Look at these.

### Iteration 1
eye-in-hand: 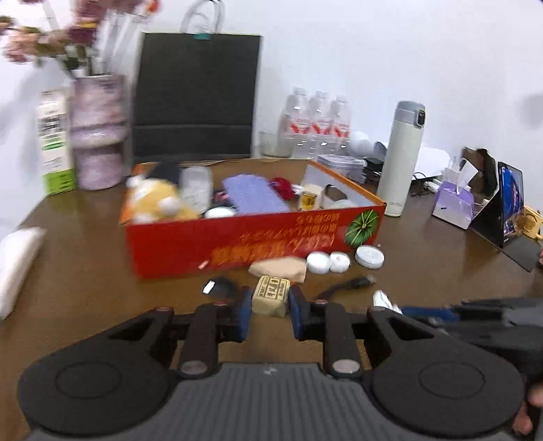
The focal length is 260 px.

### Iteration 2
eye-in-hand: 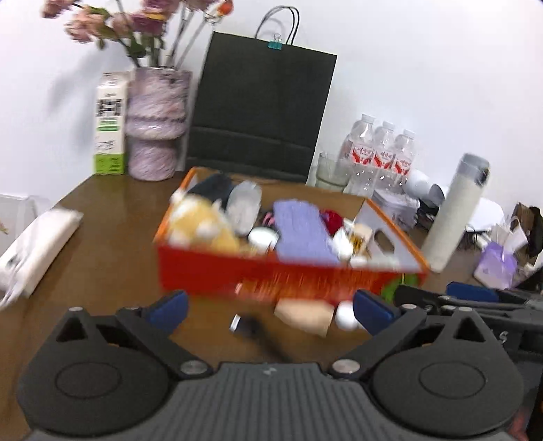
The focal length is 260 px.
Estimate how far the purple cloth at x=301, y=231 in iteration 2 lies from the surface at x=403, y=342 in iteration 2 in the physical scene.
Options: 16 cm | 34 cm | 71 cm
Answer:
34 cm
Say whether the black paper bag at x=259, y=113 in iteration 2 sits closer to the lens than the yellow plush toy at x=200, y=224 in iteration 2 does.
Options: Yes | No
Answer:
No
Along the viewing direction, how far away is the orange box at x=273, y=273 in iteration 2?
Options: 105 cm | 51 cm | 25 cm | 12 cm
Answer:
25 cm
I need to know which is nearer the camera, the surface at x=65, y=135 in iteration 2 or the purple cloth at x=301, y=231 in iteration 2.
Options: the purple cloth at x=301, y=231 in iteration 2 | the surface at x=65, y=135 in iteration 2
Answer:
the purple cloth at x=301, y=231 in iteration 2
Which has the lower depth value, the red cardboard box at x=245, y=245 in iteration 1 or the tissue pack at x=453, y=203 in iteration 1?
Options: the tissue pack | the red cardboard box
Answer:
the red cardboard box
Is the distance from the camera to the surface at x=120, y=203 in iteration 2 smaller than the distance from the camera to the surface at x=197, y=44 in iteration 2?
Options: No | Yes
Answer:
Yes
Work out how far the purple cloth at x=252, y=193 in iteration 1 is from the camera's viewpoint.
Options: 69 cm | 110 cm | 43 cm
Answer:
43 cm
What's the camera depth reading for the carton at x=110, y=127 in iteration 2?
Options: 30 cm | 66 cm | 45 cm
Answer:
45 cm
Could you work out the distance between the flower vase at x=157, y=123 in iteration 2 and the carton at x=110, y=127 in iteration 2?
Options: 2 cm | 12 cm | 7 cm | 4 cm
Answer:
12 cm
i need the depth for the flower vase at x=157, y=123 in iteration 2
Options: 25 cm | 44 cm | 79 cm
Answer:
44 cm
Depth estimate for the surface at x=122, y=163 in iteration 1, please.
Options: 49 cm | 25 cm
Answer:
49 cm
